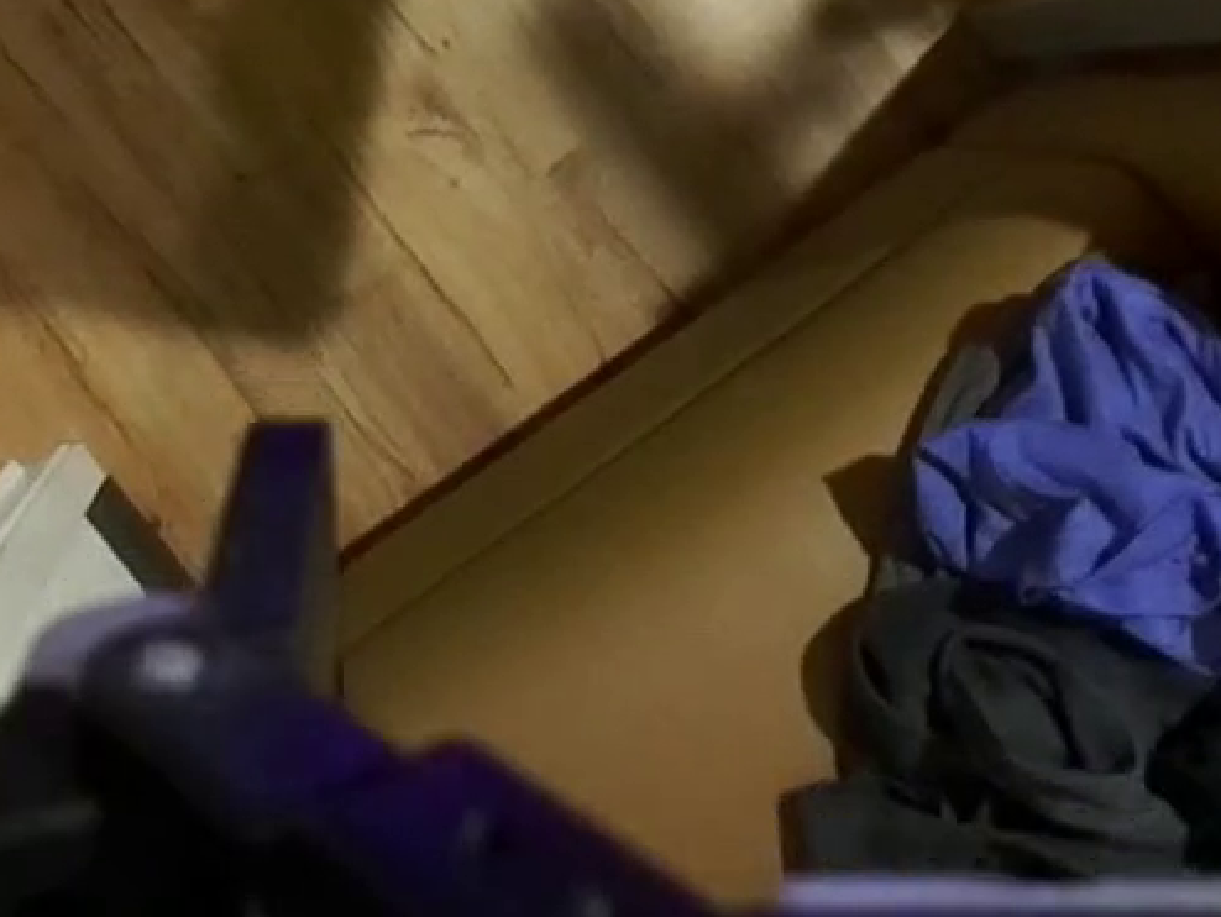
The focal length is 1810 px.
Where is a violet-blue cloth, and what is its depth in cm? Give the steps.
Position in the image: (1115, 502)
Edges: (1087, 615), (1199, 319)
Apparent span = √((1199 − 1087)² + (615 − 319)²) = 316 px
Real span ≈ 15.9 cm
Depth = focal length × real span / apparent span = 1810 × 15.9 / 316 = 91.1 cm
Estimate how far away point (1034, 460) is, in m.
0.893
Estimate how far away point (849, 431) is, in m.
0.990
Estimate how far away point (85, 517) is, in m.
1.348
